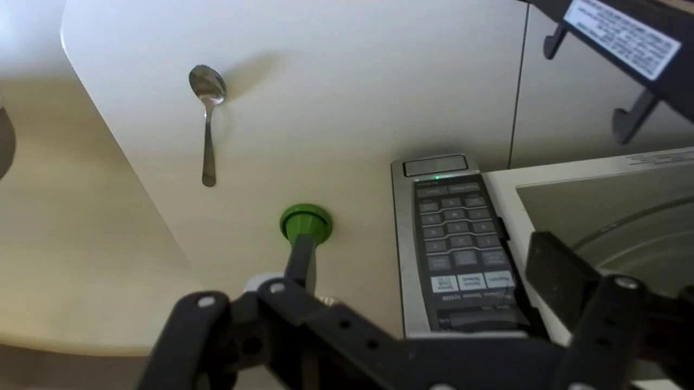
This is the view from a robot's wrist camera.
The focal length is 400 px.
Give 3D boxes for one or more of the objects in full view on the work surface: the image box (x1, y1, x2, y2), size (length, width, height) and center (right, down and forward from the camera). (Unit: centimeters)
- metal spoon: [189, 64, 227, 187]; [15.9, 3.5, 1.5]; [-15.3, -6.9, 45.0] cm

